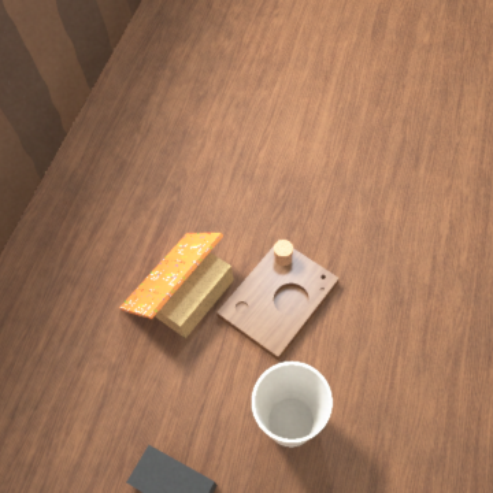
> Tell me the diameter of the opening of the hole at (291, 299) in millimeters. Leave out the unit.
49
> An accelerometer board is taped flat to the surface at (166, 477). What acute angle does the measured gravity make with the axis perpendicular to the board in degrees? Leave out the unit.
0
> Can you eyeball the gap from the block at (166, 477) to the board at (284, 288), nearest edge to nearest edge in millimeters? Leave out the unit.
171
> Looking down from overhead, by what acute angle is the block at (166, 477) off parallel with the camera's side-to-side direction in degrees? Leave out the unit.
29
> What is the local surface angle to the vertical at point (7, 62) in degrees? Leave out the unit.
0
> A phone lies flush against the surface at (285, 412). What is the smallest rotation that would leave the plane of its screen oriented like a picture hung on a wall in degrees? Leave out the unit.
90
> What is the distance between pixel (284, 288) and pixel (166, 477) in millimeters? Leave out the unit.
290
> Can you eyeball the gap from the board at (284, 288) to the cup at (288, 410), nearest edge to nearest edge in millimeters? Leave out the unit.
47
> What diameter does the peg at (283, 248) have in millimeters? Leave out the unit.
26
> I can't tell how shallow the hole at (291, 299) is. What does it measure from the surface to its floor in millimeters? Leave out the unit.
11
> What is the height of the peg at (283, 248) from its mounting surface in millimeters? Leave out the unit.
29
